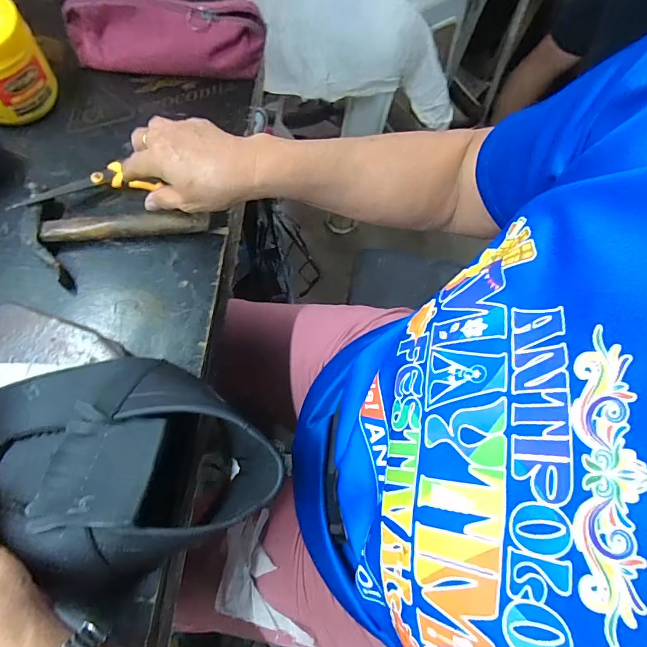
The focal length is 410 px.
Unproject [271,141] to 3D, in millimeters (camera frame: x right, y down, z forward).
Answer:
(-46, -155, 361)

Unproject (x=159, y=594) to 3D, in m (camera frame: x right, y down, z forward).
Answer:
(-0.131, 0.216, 0.306)

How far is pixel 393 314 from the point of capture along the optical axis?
0.55 meters

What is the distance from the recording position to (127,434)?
0.981ft

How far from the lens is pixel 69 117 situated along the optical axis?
0.48 m

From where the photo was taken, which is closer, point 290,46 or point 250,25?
point 250,25

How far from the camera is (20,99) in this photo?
1.437ft

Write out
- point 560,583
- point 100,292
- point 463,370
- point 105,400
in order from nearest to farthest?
1. point 560,583
2. point 463,370
3. point 105,400
4. point 100,292

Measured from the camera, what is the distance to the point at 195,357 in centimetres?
38.4

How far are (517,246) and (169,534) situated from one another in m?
0.28

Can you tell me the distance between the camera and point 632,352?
17.3 centimetres

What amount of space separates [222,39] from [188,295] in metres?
0.30

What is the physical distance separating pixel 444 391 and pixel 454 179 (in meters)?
0.21

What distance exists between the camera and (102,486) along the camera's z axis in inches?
10.65

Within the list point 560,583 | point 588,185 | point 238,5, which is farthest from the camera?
point 238,5

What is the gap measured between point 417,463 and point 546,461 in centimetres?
6.6

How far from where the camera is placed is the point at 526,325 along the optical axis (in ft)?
0.71

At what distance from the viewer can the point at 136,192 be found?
44.4 cm

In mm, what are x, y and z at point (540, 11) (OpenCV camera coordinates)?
(616, -889, 1300)

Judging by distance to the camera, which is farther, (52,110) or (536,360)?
(52,110)

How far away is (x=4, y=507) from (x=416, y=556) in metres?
0.28

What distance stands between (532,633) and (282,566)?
12.20 inches
